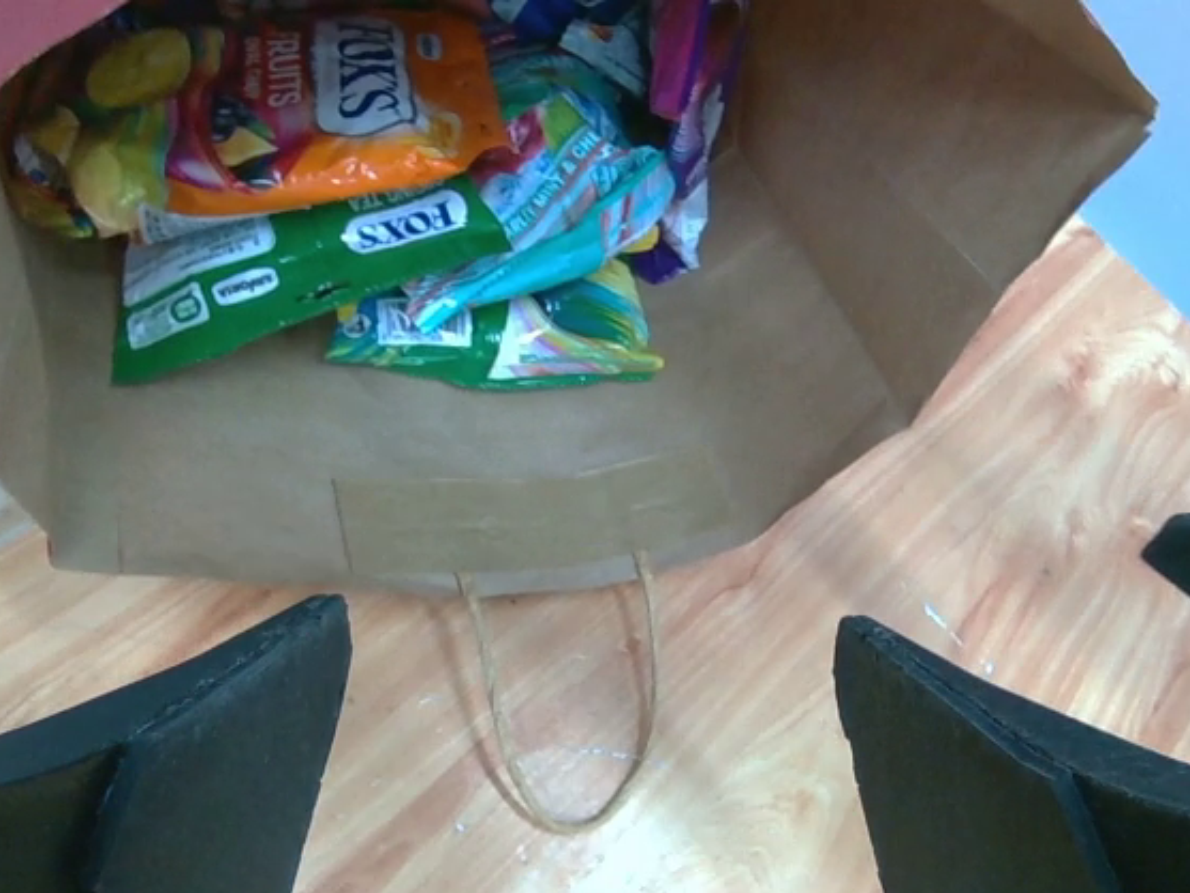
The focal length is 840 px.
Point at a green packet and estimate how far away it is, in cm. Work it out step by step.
Location: (280, 265)
Edges: (118, 320), (480, 195)
Size in pixels = sqrt((480 - 118)^2 + (320 - 195)^2) = 383 px
Actual size ≈ 13.2 cm
Distance = focal length * actual size / size in pixels = 840 * 13.2 / 383 = 29.0 cm
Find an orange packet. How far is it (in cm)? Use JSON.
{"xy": [345, 99], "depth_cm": 27.1}
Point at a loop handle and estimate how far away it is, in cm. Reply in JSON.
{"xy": [556, 727], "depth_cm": 31.2}
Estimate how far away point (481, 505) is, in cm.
32.0
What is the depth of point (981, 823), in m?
0.09
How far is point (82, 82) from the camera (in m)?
0.27
